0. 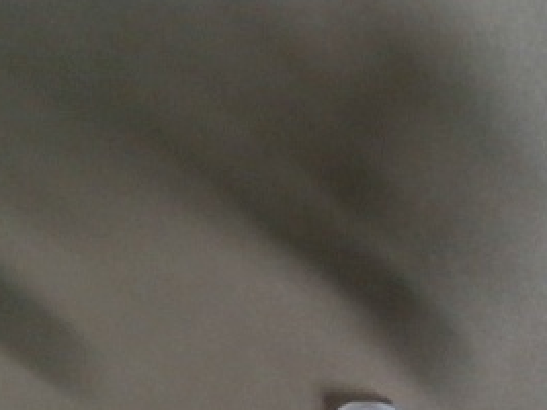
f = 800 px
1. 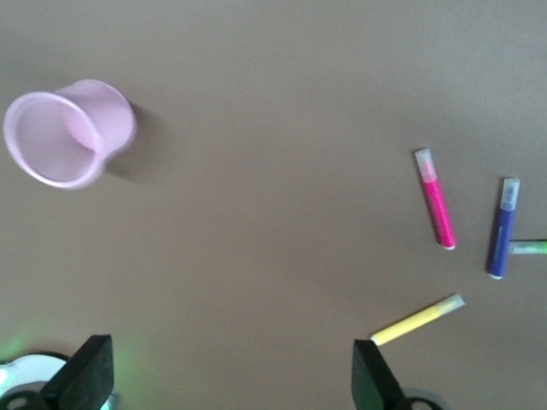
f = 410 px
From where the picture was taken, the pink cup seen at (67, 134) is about 44.8 centimeters away.
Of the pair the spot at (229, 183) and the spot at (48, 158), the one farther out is the spot at (229, 183).
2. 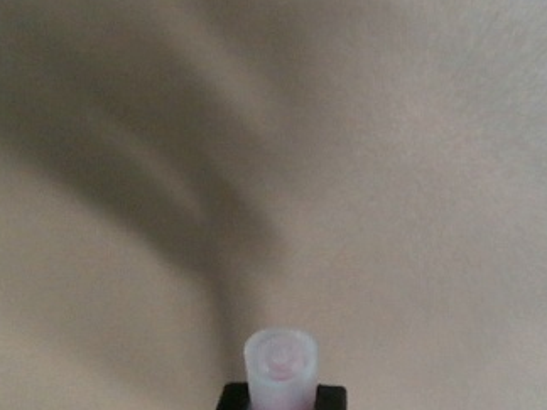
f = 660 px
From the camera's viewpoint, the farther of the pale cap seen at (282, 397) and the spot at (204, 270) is the spot at (204, 270).
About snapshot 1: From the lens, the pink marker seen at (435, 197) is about 46.6 centimeters away.
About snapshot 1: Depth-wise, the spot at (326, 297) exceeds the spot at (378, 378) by 41.9 centimeters.
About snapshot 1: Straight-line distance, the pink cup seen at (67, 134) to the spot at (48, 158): 5.0 centimeters.
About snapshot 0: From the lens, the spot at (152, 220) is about 15.5 centimeters away.
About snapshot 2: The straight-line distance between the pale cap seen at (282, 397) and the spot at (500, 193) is 7.0 centimeters.
